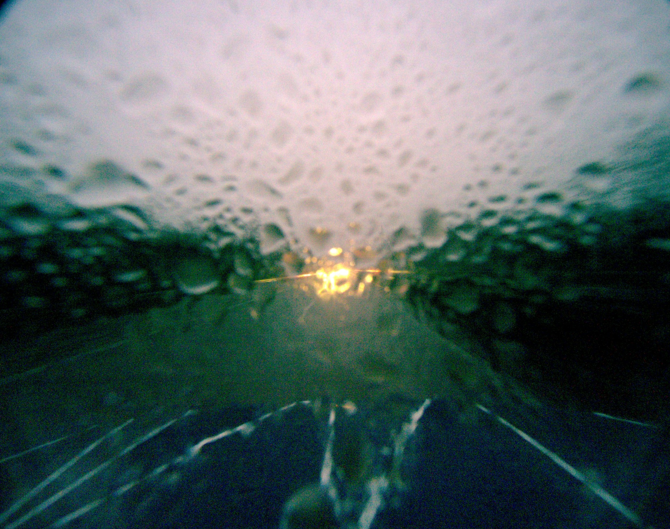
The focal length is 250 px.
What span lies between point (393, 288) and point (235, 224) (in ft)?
179

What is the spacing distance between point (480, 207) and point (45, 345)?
236 feet

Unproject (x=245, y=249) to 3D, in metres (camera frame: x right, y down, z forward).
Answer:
(-20.15, -3.13, 57.87)

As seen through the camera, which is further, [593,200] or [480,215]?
[480,215]

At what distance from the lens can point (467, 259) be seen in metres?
60.9

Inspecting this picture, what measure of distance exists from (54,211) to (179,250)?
79.7 feet

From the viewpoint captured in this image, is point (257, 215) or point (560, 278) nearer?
point (560, 278)

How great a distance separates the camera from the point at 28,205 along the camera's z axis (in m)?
34.2

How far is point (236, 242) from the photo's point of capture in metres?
63.3

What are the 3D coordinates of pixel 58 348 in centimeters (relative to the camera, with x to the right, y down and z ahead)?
(-676, 207, 639)

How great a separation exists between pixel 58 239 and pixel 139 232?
1515 inches

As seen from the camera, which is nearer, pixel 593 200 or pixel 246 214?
pixel 593 200

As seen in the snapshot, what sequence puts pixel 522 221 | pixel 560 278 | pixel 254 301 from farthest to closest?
pixel 522 221
pixel 560 278
pixel 254 301

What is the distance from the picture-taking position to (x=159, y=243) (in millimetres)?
50742

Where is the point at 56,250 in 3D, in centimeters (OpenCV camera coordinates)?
(-2607, -128, 2472)

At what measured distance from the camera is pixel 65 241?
78.2ft

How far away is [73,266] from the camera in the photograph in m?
26.5

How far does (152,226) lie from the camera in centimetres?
6230

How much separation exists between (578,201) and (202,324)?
49.0 m

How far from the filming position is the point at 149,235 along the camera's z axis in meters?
49.8

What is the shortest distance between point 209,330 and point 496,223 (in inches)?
2485

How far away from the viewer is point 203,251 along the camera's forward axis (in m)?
56.8

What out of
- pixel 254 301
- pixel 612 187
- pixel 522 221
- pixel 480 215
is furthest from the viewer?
pixel 480 215
